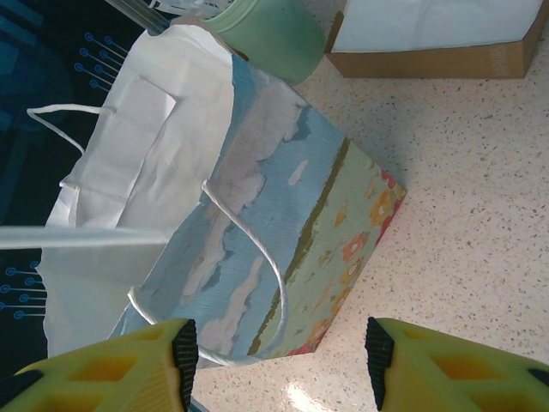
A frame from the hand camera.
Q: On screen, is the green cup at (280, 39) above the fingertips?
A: Yes.
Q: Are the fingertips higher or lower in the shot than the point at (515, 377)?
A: In the shot, the fingertips appear higher than the point at (515, 377).
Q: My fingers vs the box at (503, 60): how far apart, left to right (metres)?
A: The side-to-side move that centers the gripper on the box at (503, 60) is 0.208 m right.
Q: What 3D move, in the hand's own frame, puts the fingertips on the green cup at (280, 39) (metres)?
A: The hand-frame displacement from the fingertips to the green cup at (280, 39) is 0.003 m right, 0.079 m up and 0.417 m forward.
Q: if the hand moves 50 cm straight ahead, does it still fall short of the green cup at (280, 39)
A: no
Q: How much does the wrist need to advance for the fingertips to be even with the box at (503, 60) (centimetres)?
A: The approach-axis offset between the TCP and the box at (503, 60) is 26.8 cm.
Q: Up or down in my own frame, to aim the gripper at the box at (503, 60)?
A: To aim directly at the box at (503, 60), the end effector must shift, in its own frame, up.
